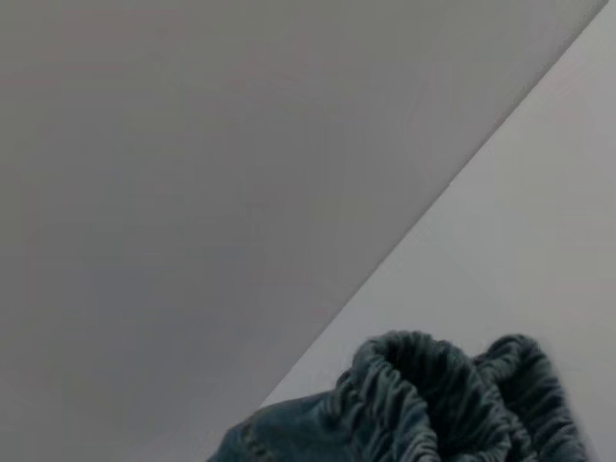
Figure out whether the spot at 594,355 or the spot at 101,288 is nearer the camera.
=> The spot at 594,355.
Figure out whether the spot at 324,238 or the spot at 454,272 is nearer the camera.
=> The spot at 454,272.
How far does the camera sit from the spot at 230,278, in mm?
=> 406 mm.
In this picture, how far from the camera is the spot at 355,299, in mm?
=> 414 mm.
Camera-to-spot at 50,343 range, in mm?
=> 422 mm.
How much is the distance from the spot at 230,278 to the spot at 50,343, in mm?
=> 140 mm.
